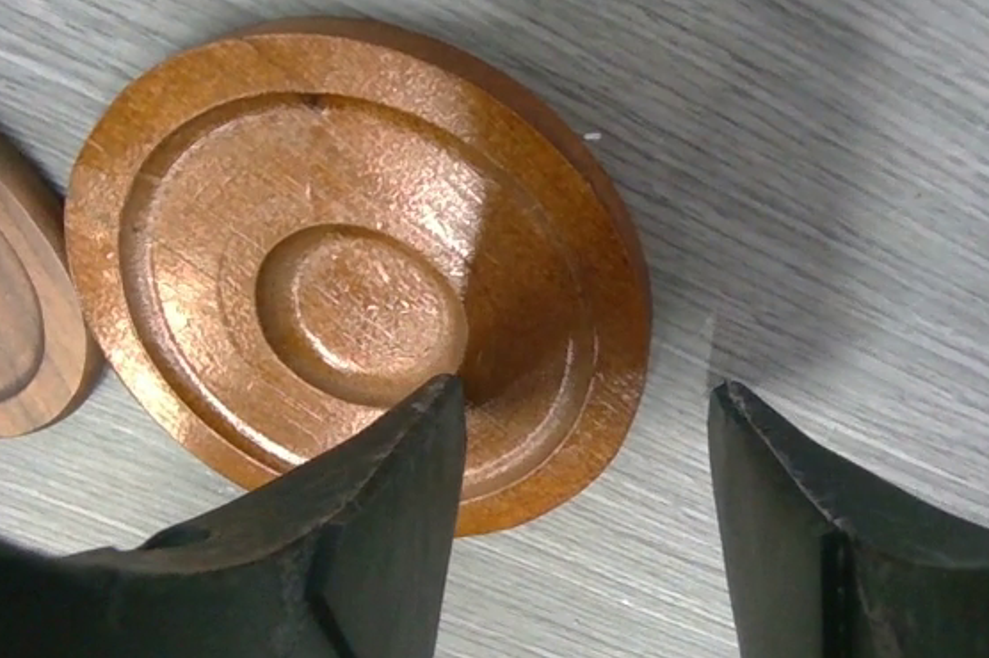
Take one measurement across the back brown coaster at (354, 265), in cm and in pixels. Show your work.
Physical span: about 10.6 cm
Edge pixels: (68, 200), (648, 327)
Apparent span = sqrt((648 - 68)^2 + (327 - 200)^2) = 594 px
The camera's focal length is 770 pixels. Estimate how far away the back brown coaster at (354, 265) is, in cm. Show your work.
Distance from the camera = focal length * physical span / apparent span = 770 * 10.6 / 594 = 13.7 cm
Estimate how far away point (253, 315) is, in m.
0.148
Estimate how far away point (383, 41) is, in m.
0.117
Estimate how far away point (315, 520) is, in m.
0.080
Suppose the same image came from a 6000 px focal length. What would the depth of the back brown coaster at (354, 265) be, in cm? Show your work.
Distance from the camera = focal length * physical span / apparent span = 6000 * 10.6 / 594 = 107.1 cm
